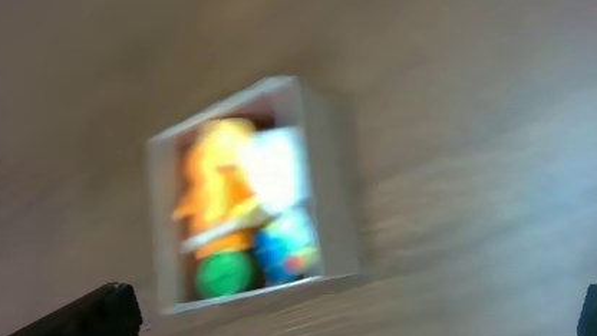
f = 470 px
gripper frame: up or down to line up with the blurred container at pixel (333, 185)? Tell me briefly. You'd move down.
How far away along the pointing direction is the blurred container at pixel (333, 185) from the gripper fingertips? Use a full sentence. In the pointing direction, the distance still to close between the jaws and the blurred container at pixel (333, 185) is 33 centimeters.
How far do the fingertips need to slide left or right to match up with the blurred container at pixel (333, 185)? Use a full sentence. Measured left/right from the fingertips, the blurred container at pixel (333, 185) sits 2 centimeters to the left.
